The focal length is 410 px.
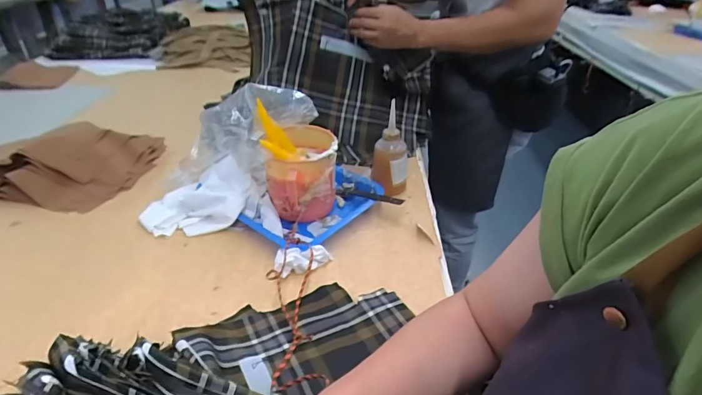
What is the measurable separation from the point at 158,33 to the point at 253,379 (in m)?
1.364

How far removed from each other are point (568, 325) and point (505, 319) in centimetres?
10.5

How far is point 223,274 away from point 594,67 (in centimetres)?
210.2

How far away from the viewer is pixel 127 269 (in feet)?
1.956

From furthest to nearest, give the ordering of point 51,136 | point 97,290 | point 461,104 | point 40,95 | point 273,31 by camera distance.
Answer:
point 40,95 > point 461,104 > point 273,31 > point 51,136 > point 97,290

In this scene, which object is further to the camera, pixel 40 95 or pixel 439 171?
pixel 40 95

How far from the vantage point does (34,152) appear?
70.2 centimetres

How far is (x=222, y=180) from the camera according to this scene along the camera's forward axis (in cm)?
69.3

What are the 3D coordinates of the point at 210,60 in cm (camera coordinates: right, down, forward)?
(-44.0, -42.8, 128.1)

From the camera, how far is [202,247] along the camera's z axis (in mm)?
636

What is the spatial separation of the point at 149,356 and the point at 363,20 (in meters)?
0.657

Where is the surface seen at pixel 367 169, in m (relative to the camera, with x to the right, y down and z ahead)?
(0.033, -0.057, 0.812)

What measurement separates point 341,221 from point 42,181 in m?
0.522

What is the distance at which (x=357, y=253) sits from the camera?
2.019 ft

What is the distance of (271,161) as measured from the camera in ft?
2.023

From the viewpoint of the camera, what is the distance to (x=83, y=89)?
1.329 meters

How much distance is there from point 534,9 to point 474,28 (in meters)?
0.104

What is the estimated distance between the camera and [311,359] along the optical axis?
45.5cm

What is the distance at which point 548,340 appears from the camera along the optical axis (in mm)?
251

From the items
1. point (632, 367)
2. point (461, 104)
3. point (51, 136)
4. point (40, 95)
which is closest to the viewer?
point (632, 367)

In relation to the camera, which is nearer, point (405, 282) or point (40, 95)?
point (405, 282)

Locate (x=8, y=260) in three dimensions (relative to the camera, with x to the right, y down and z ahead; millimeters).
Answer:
(-507, 93, 605)
